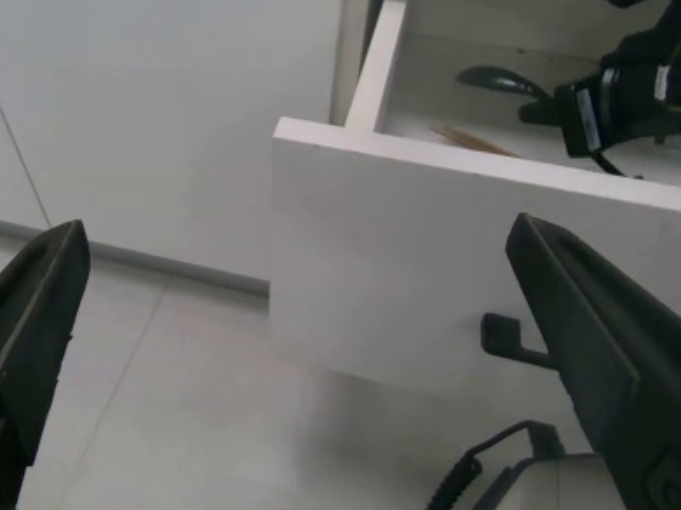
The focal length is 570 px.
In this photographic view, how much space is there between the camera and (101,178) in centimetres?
66.4

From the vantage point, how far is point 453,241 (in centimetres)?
30.9

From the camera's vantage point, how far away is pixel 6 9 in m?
0.51

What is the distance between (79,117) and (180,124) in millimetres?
122

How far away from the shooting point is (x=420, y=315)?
14.30 inches

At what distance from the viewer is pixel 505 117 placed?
570 millimetres

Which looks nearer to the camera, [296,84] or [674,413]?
[674,413]

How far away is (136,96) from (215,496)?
480mm

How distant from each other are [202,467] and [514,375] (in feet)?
1.52

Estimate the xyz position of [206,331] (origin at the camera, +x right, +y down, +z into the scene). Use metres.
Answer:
(-0.199, 0.113, 0.818)

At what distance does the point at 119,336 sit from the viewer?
79.3cm

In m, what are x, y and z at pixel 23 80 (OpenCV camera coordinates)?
(-0.342, -0.189, 0.572)

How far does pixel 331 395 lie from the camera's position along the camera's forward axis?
783mm

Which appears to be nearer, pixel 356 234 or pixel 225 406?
pixel 356 234

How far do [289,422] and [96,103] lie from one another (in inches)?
18.29

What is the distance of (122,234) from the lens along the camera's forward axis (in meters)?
0.73

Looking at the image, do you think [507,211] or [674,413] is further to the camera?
[507,211]

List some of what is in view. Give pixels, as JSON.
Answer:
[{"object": "thin pale wooden stick", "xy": [481, 143]}]
